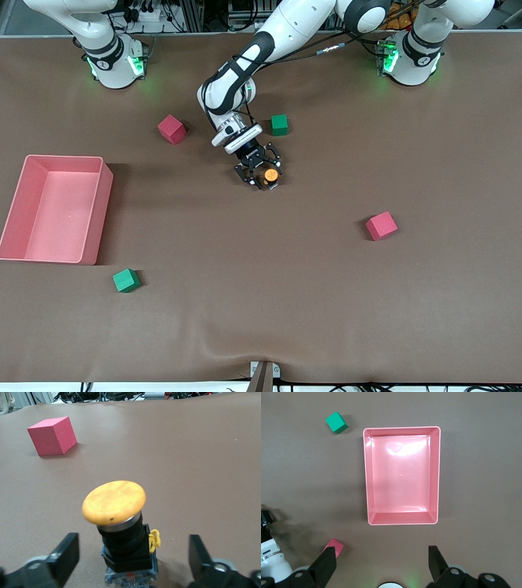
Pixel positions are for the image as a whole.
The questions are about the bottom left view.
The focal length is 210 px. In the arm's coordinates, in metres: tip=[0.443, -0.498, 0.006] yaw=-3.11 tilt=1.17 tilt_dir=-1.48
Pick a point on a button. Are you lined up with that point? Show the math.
Button: at (119, 526)
Spot straight below the gripper: (134, 547)
Error right in the picture ~ 0.004 m
Error up in the picture ~ -0.032 m (measured in the arm's xy plane; from this camera angle, the point appears above the landing spot)
Picture right, in the arm's axes = (cos(yaw), sin(yaw)) = (cos(-3.11), sin(-3.11)) = (-1.000, -0.032)
Picture up, in the arm's axes = (-sin(yaw), cos(yaw)) = (0.032, -1.000)
Move = error right * picture right + error up * picture up = 0.004 * (-1.000, -0.032) + (-0.032) * (0.032, -1.000) = (-0.005, 0.032) m
Goal = tip + move = (0.443, -0.498) + (-0.005, 0.032) = (0.438, -0.466) m
Length of the move = sqrt((-0.005)**2 + 0.032**2) = 0.032 m
Lined up (within 0.02 m)? 0.032 >= 0.02, so no
